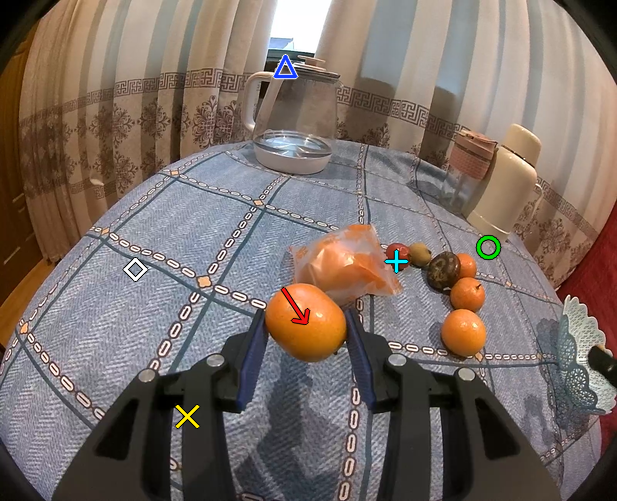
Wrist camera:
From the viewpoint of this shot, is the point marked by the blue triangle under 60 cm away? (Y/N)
Y

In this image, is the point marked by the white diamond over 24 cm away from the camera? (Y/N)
N

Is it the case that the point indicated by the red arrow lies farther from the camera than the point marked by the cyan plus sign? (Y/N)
N

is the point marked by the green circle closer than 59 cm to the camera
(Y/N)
Y

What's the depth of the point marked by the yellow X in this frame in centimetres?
4.7 cm

